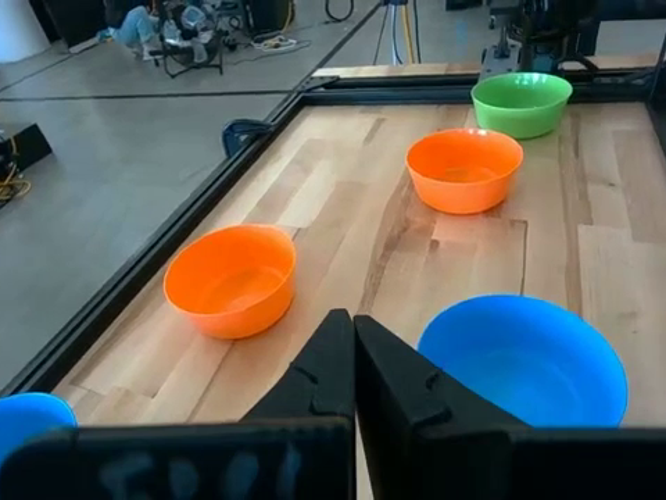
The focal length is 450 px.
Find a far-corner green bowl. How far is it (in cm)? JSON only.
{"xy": [521, 97], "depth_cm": 62.0}
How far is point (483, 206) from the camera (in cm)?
46.2
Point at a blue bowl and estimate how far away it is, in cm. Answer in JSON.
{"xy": [508, 342], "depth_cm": 32.4}
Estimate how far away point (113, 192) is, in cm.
264.7
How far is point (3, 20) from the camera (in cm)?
471.6
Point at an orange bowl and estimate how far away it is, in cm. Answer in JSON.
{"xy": [231, 271], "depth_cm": 45.2}
